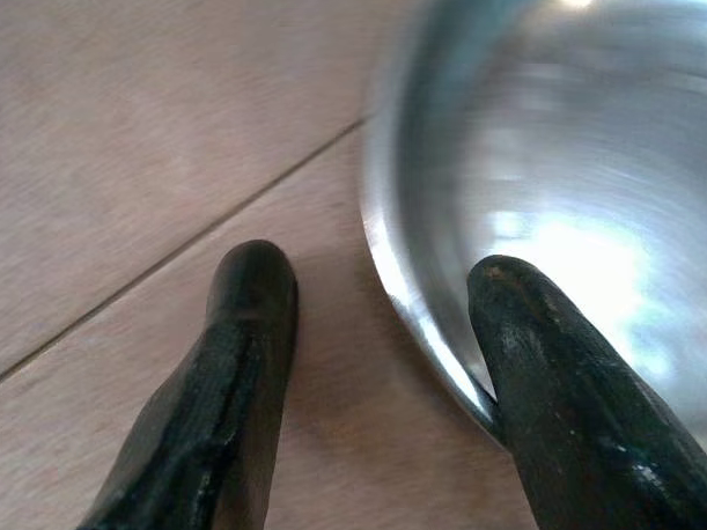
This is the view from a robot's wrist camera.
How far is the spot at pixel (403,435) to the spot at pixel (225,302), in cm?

5.1 cm

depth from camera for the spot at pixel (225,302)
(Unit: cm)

8.8 cm

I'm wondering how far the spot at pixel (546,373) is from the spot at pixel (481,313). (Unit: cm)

2.3 cm

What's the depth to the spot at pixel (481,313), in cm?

8.7 cm

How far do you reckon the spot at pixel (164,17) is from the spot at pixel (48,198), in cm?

7.6 cm

